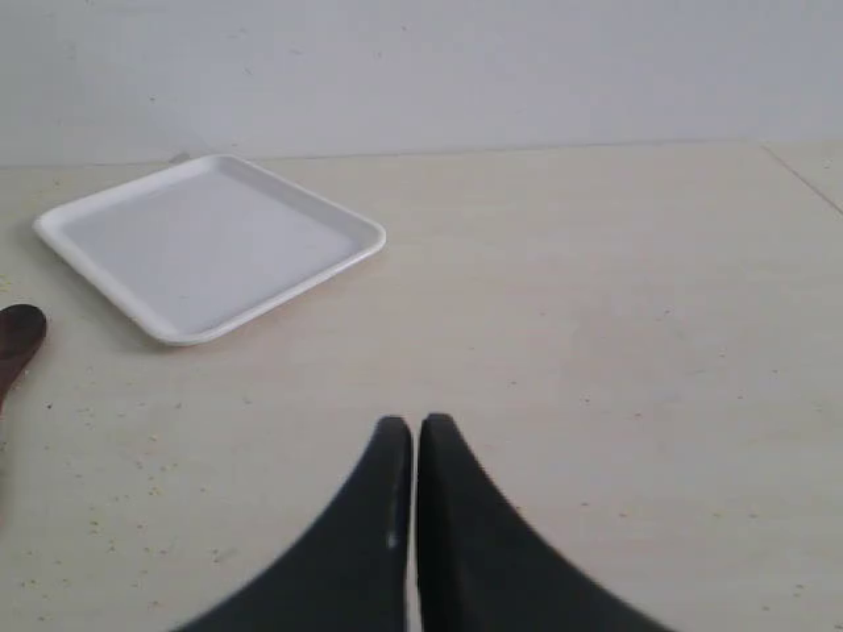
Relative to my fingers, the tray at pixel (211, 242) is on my left.
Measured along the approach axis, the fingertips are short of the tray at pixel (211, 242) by 411 mm.
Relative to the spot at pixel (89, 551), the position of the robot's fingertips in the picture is higher.
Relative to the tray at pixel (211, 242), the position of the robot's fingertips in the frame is lower.
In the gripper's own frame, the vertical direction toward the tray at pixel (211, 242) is down.
